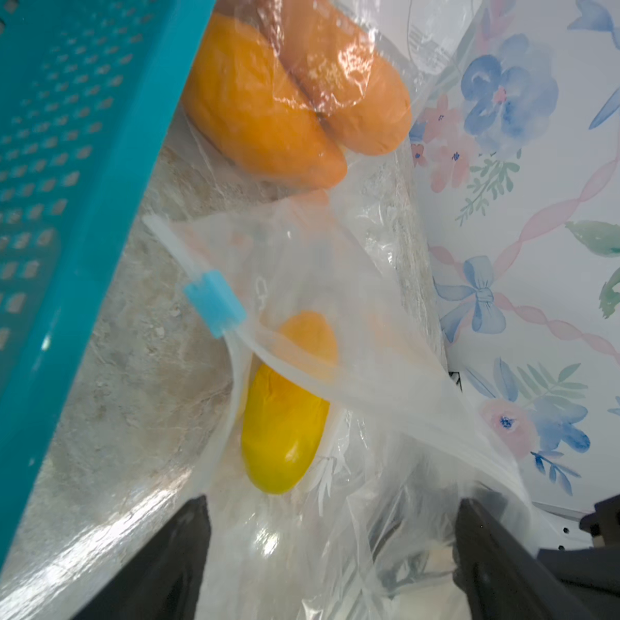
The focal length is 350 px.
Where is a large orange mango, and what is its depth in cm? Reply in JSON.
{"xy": [247, 106], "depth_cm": 20.9}
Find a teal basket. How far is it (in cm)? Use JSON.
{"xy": [44, 87], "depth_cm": 15.6}
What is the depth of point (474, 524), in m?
0.084
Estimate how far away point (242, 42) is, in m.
0.194
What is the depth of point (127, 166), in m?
0.114
